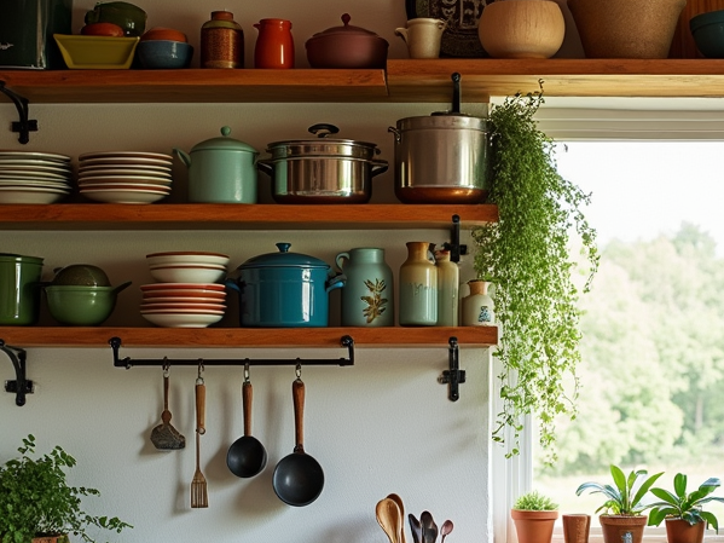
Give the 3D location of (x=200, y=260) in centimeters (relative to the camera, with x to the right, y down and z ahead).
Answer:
(-42, -3, 322)

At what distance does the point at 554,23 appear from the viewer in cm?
322

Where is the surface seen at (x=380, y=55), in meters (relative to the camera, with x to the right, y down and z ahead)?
(0.05, -0.57, 3.31)

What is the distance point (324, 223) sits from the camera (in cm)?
326

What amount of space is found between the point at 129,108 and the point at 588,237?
51.9 inches

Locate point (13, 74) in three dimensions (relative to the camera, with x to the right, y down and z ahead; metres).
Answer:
(-0.90, -0.51, 3.29)

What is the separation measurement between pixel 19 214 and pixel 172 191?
42 cm

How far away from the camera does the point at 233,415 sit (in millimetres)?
3409

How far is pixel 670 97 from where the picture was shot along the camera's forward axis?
11.2 feet

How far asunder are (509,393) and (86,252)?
1237 millimetres

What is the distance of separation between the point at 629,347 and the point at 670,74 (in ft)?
2.72

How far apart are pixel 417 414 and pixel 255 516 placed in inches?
20.6

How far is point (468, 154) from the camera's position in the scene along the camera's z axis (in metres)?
3.20

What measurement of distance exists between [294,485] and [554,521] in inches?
28.5

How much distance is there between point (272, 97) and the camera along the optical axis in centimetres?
341

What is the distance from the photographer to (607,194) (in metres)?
3.59

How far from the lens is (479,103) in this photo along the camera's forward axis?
3.45m

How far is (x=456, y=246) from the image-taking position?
3.31m
